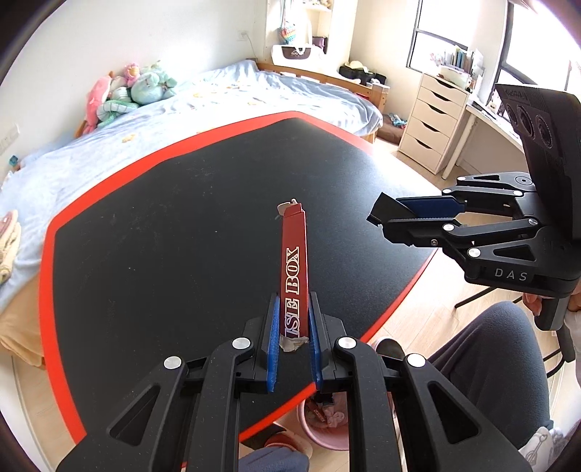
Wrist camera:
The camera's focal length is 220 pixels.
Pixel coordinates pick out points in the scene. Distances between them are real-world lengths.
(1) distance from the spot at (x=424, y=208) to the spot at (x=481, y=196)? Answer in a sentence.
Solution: The spot at (x=424, y=208) and the spot at (x=481, y=196) are 5.2 centimeters apart.
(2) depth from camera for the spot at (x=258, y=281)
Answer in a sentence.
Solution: The depth at the spot at (x=258, y=281) is 23.9 centimeters.
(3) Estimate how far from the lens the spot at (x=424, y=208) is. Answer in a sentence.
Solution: Measured from the camera, the spot at (x=424, y=208) is 15.0 centimeters away.
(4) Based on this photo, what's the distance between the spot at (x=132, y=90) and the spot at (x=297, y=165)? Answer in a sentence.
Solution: The Euclidean distance from the spot at (x=132, y=90) to the spot at (x=297, y=165) measures 118.8 centimeters.
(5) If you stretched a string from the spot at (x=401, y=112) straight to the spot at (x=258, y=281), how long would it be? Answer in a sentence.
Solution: A straight line from the spot at (x=401, y=112) to the spot at (x=258, y=281) would be 226.5 centimeters long.
